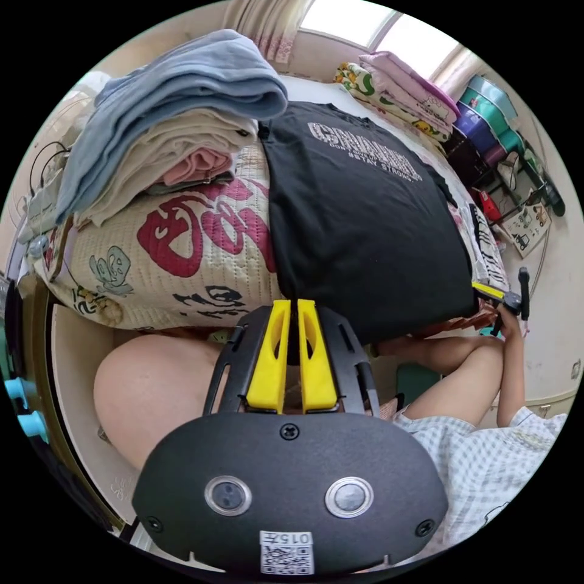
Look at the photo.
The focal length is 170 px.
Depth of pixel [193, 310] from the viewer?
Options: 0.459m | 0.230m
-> 0.230m
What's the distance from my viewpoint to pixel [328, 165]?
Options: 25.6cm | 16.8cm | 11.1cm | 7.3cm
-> 25.6cm
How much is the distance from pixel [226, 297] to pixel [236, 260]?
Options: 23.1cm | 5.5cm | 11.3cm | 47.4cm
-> 5.5cm
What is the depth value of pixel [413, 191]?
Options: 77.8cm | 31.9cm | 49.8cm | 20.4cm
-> 31.9cm
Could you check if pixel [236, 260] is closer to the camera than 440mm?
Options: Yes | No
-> Yes
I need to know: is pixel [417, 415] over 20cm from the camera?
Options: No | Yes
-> Yes
